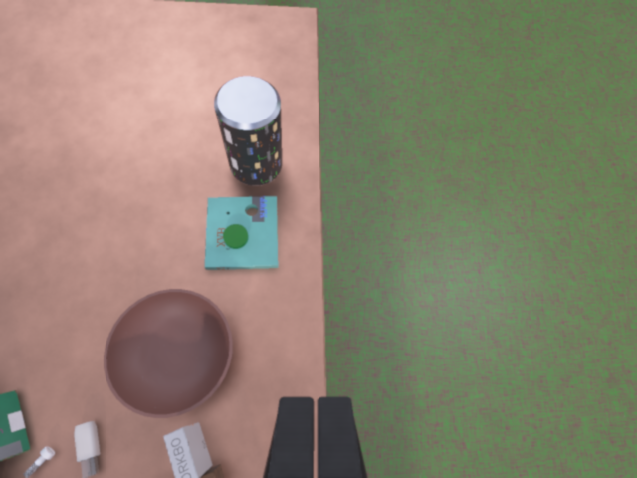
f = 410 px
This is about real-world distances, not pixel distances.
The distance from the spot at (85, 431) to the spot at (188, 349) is 11.5 cm.
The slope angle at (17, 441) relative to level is 51°.
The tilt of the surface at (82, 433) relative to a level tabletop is 3°.
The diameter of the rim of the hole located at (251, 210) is 1.5 cm.
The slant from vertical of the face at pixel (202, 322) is 56°.
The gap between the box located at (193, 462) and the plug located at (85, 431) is 7.7 cm.
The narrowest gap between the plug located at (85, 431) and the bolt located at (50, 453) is 2.2 cm.
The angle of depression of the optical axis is 69°.
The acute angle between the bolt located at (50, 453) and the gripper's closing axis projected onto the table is 51°.
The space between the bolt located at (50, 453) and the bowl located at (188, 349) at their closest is 8.2 cm.
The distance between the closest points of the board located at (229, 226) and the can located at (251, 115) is 1.7 cm.
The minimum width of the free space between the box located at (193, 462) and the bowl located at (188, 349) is 1.1 cm.
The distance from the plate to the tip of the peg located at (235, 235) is 0.7 cm.
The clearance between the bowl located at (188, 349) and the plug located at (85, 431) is 4.2 cm.
